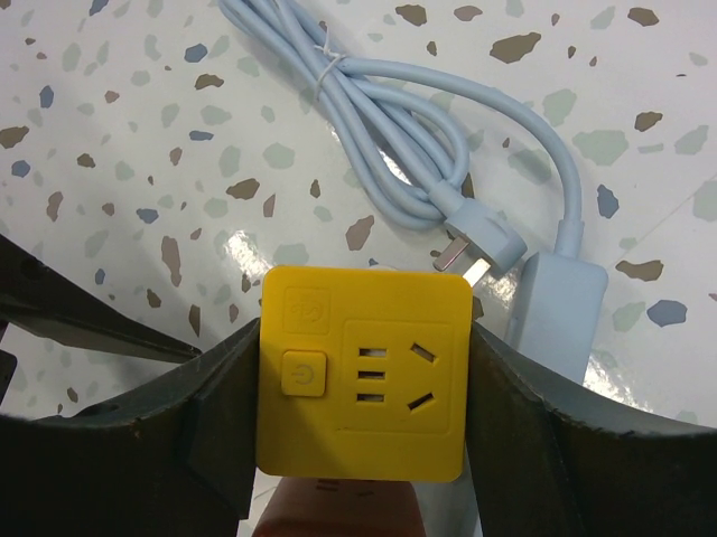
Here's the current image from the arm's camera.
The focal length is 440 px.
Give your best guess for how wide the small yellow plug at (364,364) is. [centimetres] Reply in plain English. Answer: The physical width of the small yellow plug at (364,364) comes out to 5.6 centimetres.
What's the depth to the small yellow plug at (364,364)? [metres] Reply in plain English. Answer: The camera sees the small yellow plug at (364,364) at a depth of 0.121 metres.
